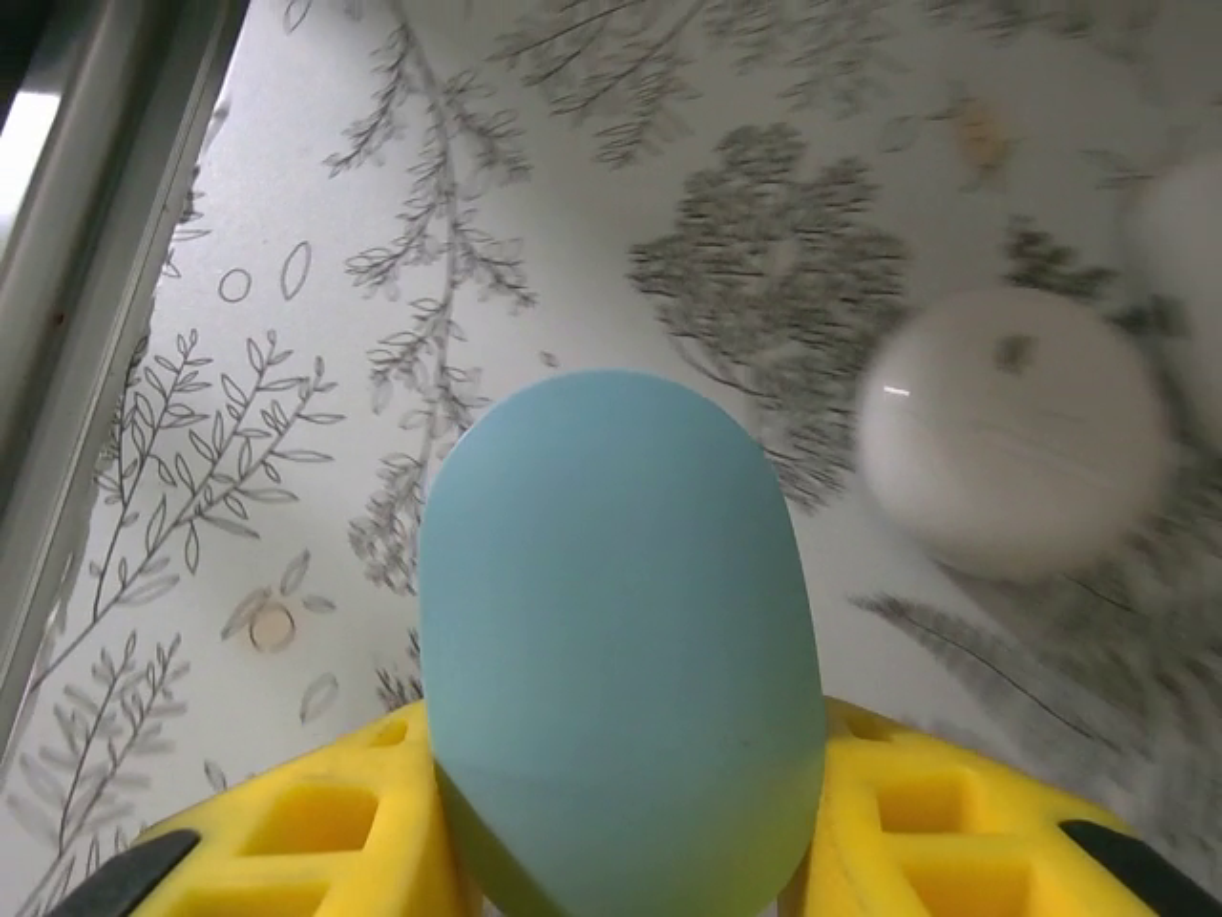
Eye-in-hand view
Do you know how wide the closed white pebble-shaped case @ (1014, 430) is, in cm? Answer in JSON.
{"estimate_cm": 4.9}
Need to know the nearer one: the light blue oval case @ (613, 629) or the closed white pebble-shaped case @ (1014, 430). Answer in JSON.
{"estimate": "light blue oval case"}
